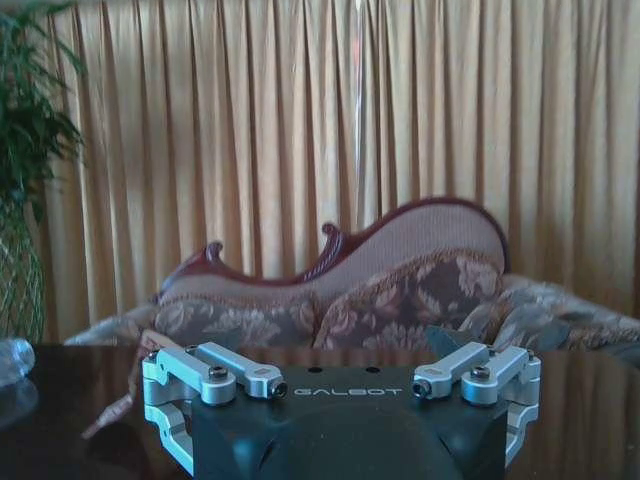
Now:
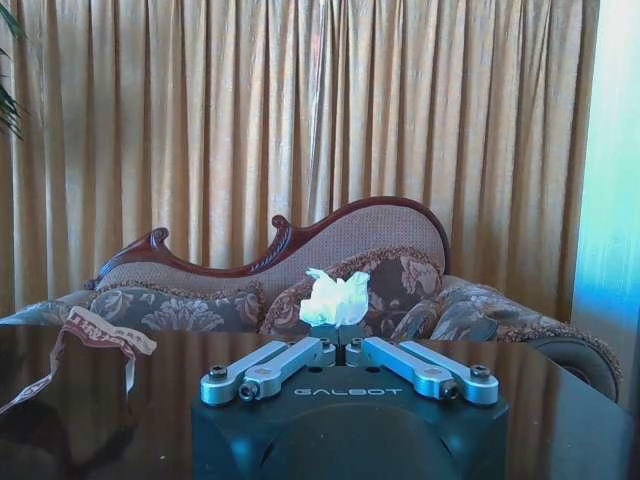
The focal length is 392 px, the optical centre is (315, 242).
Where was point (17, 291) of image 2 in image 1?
[91, 306]
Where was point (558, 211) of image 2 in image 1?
[630, 198]
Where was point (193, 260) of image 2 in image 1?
[247, 271]
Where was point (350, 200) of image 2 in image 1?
[399, 203]
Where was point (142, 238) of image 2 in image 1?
[199, 252]
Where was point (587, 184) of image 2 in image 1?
out of view
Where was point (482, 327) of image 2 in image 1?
[552, 331]
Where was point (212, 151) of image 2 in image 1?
[259, 163]
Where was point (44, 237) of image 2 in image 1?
[111, 255]
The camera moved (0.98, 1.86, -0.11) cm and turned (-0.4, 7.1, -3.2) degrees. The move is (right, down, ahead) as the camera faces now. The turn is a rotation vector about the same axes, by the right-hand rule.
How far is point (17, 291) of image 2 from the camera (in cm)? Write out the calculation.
Same point in image 1: (91, 306)
Lens distortion: small
Without the rotation = (91, 306) rotated by (0.4, -7.1, 3.2) degrees = (18, 293)
Disparity in y = 293 - 291 = 2 px, too small to triangulate
Depth by eye ~ 232.5 cm
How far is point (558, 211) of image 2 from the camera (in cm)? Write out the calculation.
Same point in image 1: (630, 198)
Lens distortion: small
Without the rotation = (630, 198) rotated by (0.4, -7.1, 3.2) degrees = (559, 214)
Disparity in y = 214 - 211 = 3 px, too small to triangulate
Depth by eye ~ 236.7 cm
